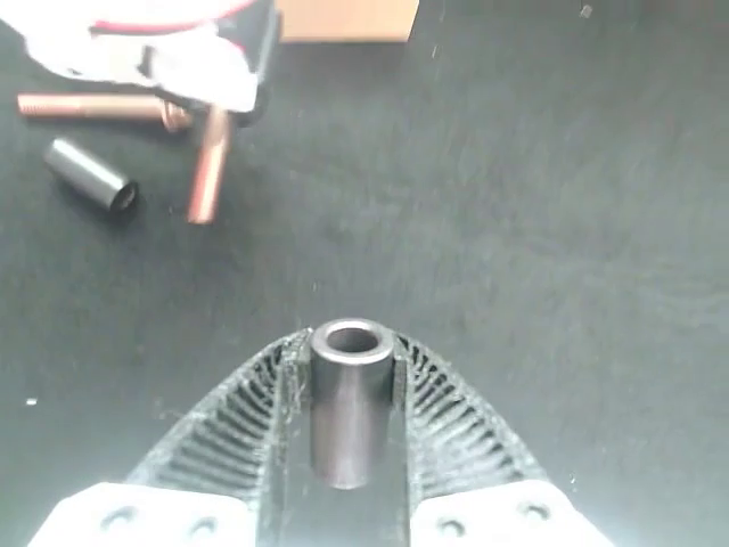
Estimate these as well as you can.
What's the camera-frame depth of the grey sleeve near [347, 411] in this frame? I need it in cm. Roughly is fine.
12 cm
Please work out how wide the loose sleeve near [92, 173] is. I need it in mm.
17 mm
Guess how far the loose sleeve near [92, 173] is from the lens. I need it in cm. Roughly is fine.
22 cm
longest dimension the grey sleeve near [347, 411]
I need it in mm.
43 mm
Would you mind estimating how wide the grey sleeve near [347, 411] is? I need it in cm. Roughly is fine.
2 cm
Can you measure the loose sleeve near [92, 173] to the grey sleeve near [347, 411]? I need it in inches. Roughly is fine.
7 in
